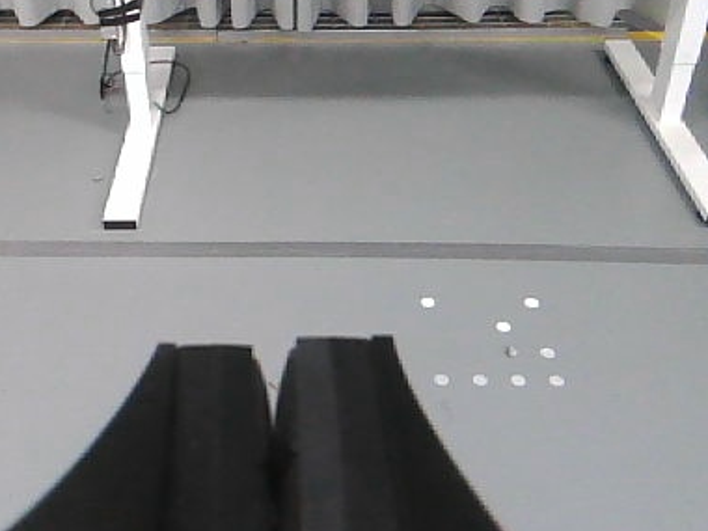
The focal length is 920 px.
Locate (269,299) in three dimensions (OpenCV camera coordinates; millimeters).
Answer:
(-132, 53, 1433)

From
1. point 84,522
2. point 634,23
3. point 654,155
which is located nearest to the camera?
point 84,522

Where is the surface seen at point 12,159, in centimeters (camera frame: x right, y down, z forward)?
(-65.8, -20.2, 170.7)

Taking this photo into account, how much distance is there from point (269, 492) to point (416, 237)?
145.7 centimetres

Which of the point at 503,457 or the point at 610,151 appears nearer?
the point at 503,457

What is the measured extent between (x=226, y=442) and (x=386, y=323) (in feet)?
4.221

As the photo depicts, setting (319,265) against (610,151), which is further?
(610,151)

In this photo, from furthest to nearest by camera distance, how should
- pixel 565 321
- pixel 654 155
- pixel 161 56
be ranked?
pixel 161 56 > pixel 654 155 > pixel 565 321

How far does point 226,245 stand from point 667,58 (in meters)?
0.905

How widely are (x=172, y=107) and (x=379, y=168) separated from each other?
478mm

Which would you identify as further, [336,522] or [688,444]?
[688,444]

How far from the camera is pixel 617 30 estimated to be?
2169 mm

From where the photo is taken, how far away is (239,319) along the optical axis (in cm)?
139.2

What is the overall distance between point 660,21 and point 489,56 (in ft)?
1.400

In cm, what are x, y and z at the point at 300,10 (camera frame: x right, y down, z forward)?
(-12.1, -59.0, 207.2)

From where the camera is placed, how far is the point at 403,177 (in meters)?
1.696

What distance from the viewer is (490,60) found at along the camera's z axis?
2063mm

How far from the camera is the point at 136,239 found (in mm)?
1531

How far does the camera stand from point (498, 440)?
1.242m

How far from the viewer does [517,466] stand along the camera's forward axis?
3.970 feet

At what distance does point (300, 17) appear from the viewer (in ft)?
6.849

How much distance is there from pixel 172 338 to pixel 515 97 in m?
0.976

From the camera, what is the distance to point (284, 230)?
5.138 feet
